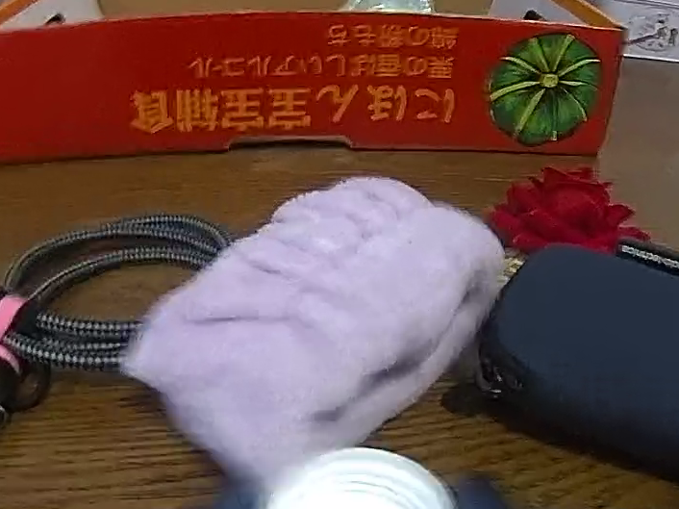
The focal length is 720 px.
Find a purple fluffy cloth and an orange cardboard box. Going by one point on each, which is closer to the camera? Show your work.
Purple fluffy cloth: at (326, 318), depth ≈ 16.6 cm
Orange cardboard box: at (117, 57), depth ≈ 30.2 cm
Compare the depths: 16.6 < 30.2
Closer to the camera: purple fluffy cloth
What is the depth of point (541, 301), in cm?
19.4
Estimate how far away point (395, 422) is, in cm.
19.5
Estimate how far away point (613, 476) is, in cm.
18.0
